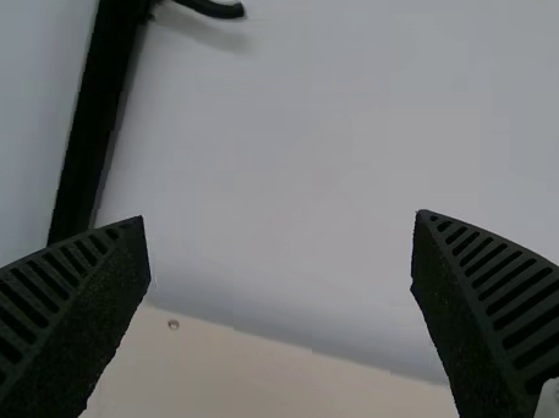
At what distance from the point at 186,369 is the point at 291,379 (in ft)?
0.43

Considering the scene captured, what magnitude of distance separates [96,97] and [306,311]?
38.5 centimetres

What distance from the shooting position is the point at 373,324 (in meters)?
0.69

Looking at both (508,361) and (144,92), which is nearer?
(508,361)

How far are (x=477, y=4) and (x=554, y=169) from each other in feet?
0.74

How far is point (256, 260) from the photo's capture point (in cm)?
62.5

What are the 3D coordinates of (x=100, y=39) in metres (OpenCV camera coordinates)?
(-0.159, -0.151, 0.440)

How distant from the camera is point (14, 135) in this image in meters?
0.54

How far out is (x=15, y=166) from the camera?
1.826 ft

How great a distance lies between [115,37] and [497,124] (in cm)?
40.6

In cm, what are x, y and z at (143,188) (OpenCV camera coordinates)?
(-15.8, -2.3, 57.1)

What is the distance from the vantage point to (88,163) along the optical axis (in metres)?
0.51

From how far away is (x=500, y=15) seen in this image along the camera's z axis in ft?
1.53

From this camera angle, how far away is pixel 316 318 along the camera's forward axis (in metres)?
0.68

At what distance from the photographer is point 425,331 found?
2.278ft

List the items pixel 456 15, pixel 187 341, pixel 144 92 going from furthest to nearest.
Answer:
pixel 187 341 > pixel 144 92 > pixel 456 15

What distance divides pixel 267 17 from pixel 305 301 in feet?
1.21

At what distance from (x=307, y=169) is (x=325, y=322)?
9.60 inches

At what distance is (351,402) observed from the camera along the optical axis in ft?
1.95

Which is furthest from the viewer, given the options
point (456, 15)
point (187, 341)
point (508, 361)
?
point (187, 341)

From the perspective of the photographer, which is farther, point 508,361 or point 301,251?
point 301,251

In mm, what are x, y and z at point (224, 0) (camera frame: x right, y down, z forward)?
(-52, -200, 466)

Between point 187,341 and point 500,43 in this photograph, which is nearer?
point 500,43
